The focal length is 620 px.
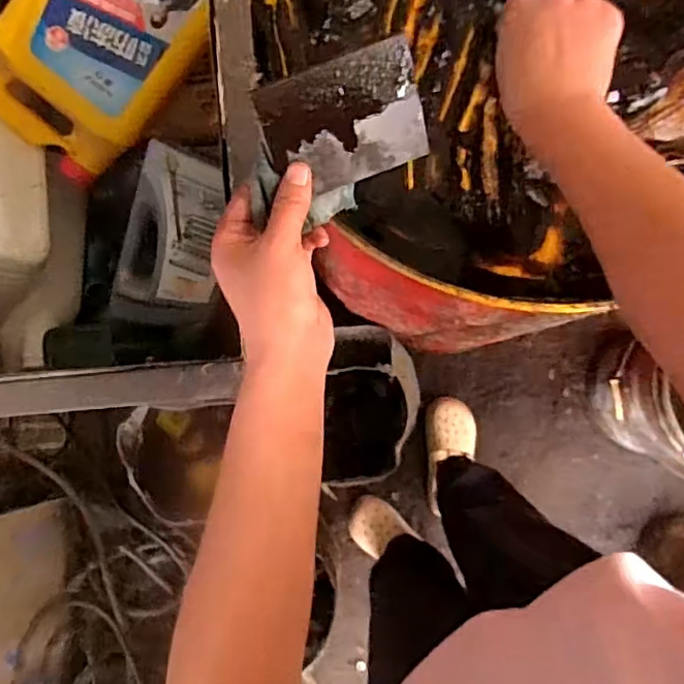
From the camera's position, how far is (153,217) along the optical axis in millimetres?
688

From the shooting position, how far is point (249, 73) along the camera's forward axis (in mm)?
452

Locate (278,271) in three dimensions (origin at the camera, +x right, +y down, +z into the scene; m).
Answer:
(-0.037, -0.041, 0.353)

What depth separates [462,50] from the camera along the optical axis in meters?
0.58

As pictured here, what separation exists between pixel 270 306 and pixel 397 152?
133 mm

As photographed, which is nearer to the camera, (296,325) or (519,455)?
(296,325)

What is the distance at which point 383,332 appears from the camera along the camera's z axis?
1143 millimetres

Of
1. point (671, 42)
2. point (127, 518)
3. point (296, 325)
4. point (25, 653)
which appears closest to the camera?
point (296, 325)

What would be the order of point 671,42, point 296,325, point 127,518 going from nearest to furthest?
point 296,325, point 671,42, point 127,518

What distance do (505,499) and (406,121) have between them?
801 mm

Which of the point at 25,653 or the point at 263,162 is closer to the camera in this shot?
the point at 263,162

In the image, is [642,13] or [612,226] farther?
[642,13]

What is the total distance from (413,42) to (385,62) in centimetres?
25.3

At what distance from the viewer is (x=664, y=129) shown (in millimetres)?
581

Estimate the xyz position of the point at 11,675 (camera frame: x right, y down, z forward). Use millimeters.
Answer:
(-642, 647, 1147)

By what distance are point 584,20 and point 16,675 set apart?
1.39m

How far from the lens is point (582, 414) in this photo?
1410mm

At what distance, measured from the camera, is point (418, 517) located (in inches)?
54.80

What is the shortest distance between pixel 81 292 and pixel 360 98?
556mm

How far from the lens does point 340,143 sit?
0.38 m

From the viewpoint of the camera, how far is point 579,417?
55.60 inches

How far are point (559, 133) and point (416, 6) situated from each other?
0.836ft

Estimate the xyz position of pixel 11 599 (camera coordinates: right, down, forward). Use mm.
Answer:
(-653, 509, 1166)
